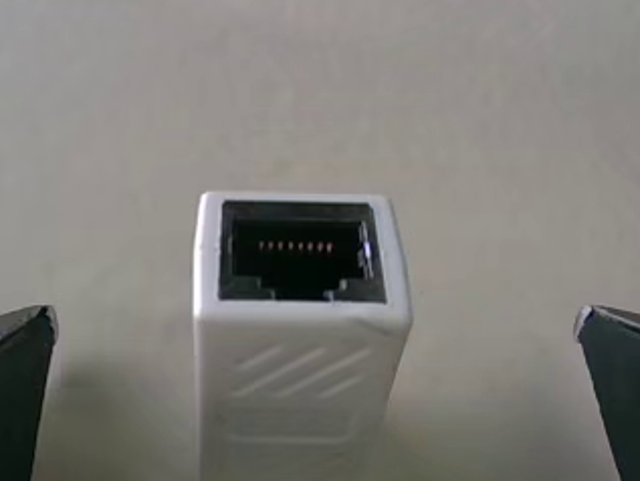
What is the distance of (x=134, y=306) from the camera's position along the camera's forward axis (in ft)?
0.379

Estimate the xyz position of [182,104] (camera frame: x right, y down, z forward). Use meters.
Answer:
(-0.026, -0.025, 0.149)

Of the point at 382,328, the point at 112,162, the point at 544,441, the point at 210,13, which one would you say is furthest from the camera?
the point at 210,13

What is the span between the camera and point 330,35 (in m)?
0.170

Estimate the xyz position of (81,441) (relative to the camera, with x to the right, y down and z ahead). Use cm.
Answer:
(-3.1, 2.6, 10.0)

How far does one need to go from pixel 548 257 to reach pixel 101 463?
0.077 m

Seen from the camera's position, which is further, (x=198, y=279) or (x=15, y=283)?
(x=15, y=283)

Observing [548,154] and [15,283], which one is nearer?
[15,283]

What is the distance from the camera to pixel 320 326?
81 mm

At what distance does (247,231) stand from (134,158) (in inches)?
2.16

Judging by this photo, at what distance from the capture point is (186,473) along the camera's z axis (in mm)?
99

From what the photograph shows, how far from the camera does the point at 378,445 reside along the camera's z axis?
0.104m

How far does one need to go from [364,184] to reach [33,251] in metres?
0.056

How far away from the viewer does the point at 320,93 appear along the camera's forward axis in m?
0.156

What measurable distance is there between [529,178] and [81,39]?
0.091m

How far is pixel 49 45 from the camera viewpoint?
0.518 feet

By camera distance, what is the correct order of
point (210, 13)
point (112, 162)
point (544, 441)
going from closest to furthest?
point (544, 441)
point (112, 162)
point (210, 13)

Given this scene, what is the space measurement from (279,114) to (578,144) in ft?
0.185

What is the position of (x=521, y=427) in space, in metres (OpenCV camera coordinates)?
(0.026, 0.025, 0.105)

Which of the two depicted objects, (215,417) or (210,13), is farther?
(210,13)

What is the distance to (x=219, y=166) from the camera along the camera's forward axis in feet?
0.454

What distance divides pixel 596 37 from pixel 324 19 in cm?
6.0

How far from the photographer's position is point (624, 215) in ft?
0.468
